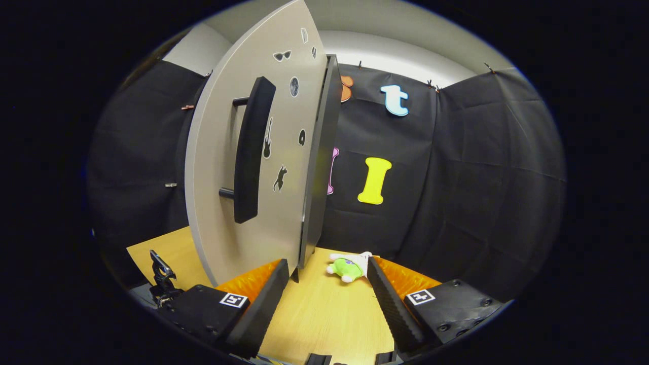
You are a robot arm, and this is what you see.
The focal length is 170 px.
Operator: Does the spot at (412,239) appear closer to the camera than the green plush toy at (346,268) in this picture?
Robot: No
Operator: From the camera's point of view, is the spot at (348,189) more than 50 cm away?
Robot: Yes
